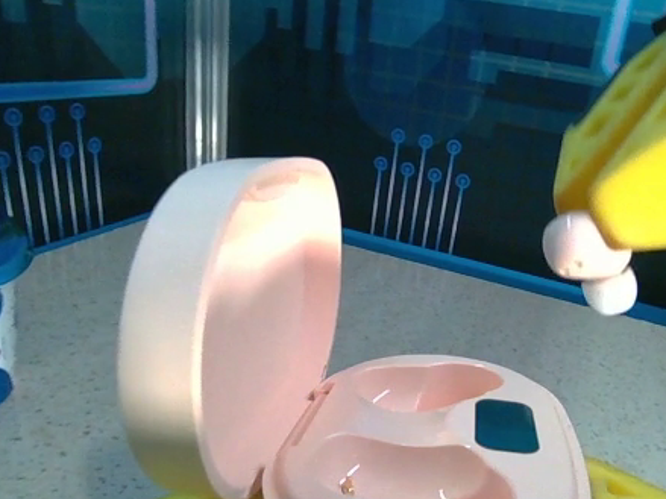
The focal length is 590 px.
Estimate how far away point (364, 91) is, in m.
0.73
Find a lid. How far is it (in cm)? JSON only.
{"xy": [232, 285], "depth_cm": 7.6}
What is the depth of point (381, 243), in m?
0.77
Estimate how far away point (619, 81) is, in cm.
16.2
